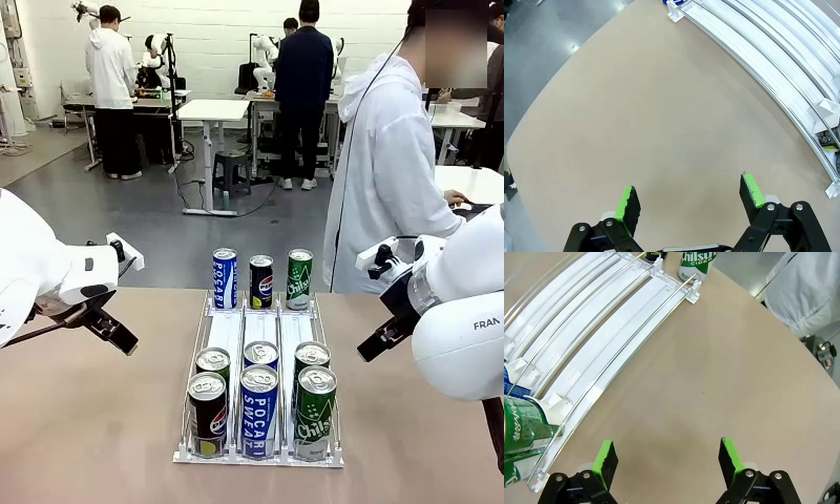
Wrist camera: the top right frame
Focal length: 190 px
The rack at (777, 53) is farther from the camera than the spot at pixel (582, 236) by 14.6 cm.
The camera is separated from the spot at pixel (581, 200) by 27.0 cm.
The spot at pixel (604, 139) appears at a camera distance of 27.2 cm.
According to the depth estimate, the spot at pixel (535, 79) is 148.3 cm from the camera.
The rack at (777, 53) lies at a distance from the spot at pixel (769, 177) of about 17.3 cm.
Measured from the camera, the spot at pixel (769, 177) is 22.0 cm away.
